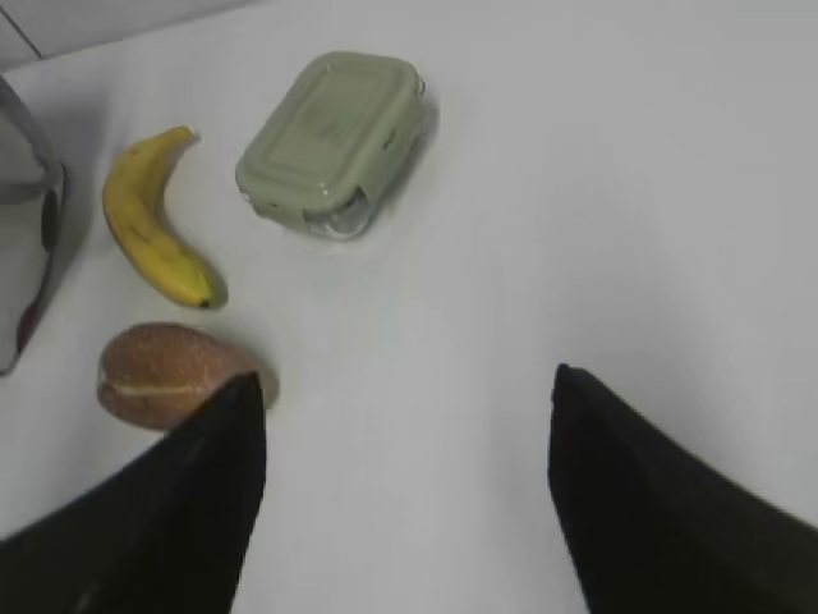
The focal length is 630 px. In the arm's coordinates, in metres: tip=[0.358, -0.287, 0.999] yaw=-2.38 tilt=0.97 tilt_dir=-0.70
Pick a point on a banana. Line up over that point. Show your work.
Banana: pixel (147, 230)
Going straight down, the gripper lands at: (471, 564)
Offset right in the picture ≈ -0.226 m
Offset up in the picture ≈ 0.238 m
Picture right, in the arm's axes = (cos(yaw), sin(yaw)) = (cos(-2.38), sin(-2.38)) = (-0.724, -0.690)
Picture up, in the arm's axes = (-sin(yaw), cos(yaw)) = (0.690, -0.724)
Move = offset right × picture right + offset up × picture up = -0.226 × (-0.724, -0.690) + 0.238 × (0.690, -0.724) = (0.328, -0.016) m
New position = tip + move = (0.358, -0.287) + (0.328, -0.016) = (0.686, -0.303) m
Distance to move = √(0.328² + (-0.016)²) = 0.328 m
Lined up already (within 0.02 m)? 0.328 ≥ 0.02, so no
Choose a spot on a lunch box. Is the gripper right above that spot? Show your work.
Lunch box: pixel (332, 134)
Going straight down, the gripper lands at: (471, 564)
Offset right in the picture ≈ -0.076 m
Offset up in the picture ≈ 0.273 m
Picture right, in the arm's axes = (cos(yaw), sin(yaw)) = (cos(-2.38), sin(-2.38)) = (-0.724, -0.690)
Picture up, in the arm's axes = (-sin(yaw), cos(yaw)) = (0.690, -0.724)
Move = offset right × picture right + offset up × picture up = -0.076 × (-0.724, -0.690) + 0.273 × (0.690, -0.724) = (0.243, -0.145) m
New position = tip + move = (0.358, -0.287) + (0.243, -0.145) = (0.601, -0.432) m
Distance to move = √(0.243² + (-0.145)²) = 0.283 m
Lined up (within 0.02 m)? 0.283 ≥ 0.02, so no
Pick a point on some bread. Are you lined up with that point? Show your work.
Bread: pixel (160, 372)
Going straight down, the gripper lands at: (471, 564)
Offset right in the picture ≈ -0.174 m
Offset up in the picture ≈ 0.106 m
Picture right, in the arm's axes = (cos(yaw), sin(yaw)) = (cos(-2.38), sin(-2.38)) = (-0.724, -0.690)
Picture up, in the arm's axes = (-sin(yaw), cos(yaw)) = (0.690, -0.724)
Move = offset right × picture right + offset up × picture up = -0.174 × (-0.724, -0.690) + 0.106 × (0.690, -0.724) = (0.199, 0.043) m
New position = tip + move = (0.358, -0.287) + (0.199, 0.043) = (0.557, -0.244) m
Distance to move = √(0.199² + 0.043²) = 0.204 m
Lined up (within 0.02 m)? 0.204 ≥ 0.02, so no
